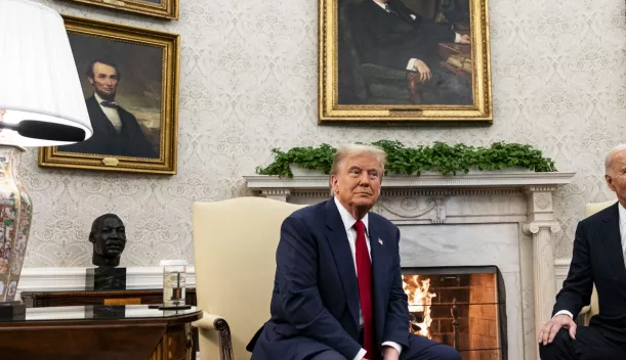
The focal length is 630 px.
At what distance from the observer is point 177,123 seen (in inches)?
201

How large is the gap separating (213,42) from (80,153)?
1.37 m

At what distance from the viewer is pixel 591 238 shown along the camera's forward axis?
2848mm

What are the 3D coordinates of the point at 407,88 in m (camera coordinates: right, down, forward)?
(0.81, -0.78, 5.29)

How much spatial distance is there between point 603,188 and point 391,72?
203cm

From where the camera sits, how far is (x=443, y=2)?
540 cm

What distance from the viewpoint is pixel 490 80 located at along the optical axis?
521cm

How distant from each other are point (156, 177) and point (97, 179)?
416 mm

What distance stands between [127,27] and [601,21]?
3.92 metres

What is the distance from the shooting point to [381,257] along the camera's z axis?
2.69m

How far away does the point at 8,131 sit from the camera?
8.49ft

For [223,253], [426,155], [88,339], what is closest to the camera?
[88,339]

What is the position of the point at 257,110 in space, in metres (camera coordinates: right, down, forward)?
(-0.45, -0.57, 5.23)

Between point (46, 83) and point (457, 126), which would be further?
point (457, 126)

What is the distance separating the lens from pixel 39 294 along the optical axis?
13.5ft

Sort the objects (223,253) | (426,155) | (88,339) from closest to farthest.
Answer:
1. (88,339)
2. (223,253)
3. (426,155)

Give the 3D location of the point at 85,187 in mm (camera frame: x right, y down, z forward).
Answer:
(-1679, 58, 4881)

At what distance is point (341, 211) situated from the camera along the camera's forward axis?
271 centimetres

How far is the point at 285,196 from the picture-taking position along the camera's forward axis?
15.9 ft

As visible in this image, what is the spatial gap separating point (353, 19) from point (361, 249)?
316cm

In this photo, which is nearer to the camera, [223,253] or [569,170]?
[223,253]

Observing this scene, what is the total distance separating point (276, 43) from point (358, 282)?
3.18 metres

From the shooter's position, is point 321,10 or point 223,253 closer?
point 223,253
